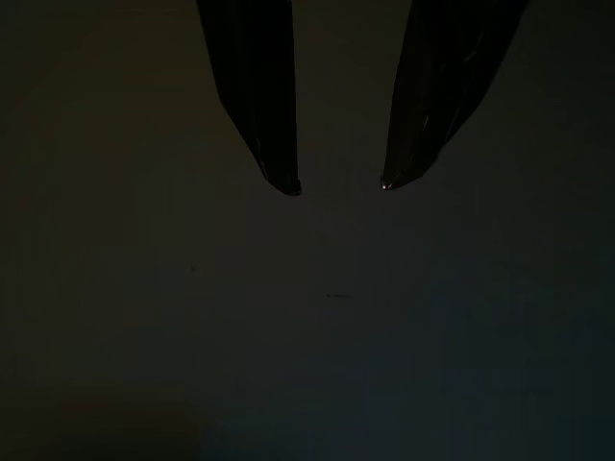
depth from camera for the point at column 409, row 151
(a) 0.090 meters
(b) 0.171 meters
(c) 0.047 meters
a

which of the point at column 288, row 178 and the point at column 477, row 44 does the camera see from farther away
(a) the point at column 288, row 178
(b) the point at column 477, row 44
a

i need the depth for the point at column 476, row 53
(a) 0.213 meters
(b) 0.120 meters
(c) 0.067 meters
c

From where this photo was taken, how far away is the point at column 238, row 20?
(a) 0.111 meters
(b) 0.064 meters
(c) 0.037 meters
b

